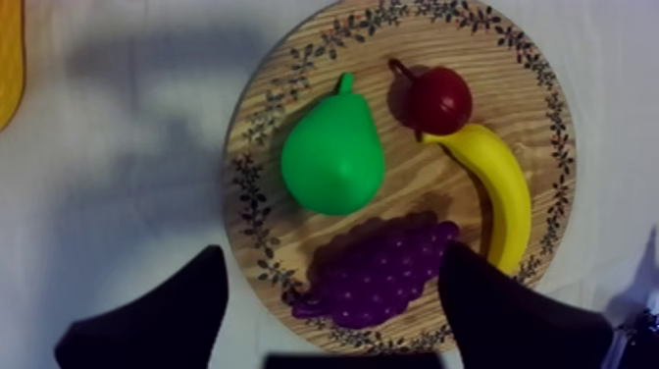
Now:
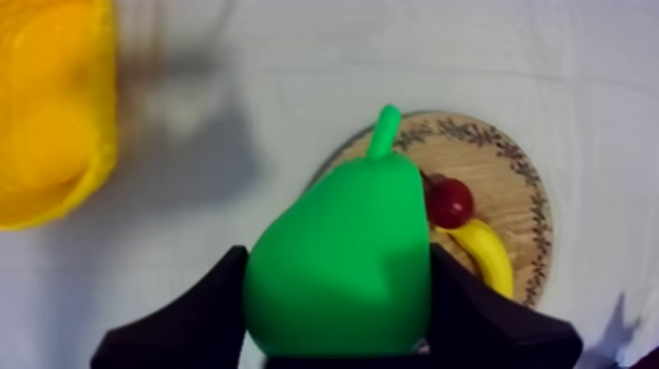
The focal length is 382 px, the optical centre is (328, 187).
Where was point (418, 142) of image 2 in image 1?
[389, 24]
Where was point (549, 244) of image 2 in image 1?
[572, 162]
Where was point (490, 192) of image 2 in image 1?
[493, 91]
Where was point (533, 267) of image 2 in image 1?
[555, 191]
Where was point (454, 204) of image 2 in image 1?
[445, 99]
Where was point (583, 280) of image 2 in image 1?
[613, 209]
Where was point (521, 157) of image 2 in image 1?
[529, 47]
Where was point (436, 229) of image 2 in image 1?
[424, 137]
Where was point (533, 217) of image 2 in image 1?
[551, 125]
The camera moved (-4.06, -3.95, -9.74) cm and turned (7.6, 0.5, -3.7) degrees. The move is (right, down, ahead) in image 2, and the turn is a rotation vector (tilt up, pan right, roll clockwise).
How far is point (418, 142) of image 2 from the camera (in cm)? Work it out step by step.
In image 1: (389, 24)
Lens distortion: too large to triangulate
Estimated depth ~ 38.2 cm
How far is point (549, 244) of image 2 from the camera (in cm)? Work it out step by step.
In image 1: (572, 162)
Lens distortion: too large to triangulate
Estimated depth ~ 42.1 cm
